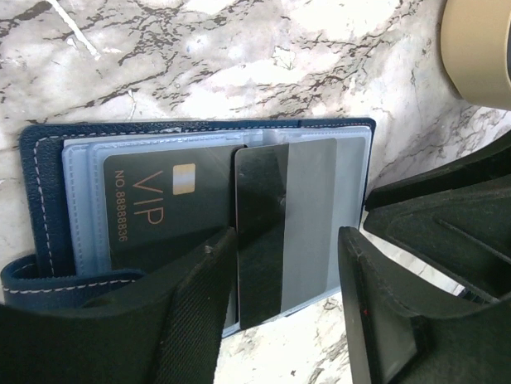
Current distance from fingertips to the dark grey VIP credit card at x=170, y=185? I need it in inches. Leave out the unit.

2

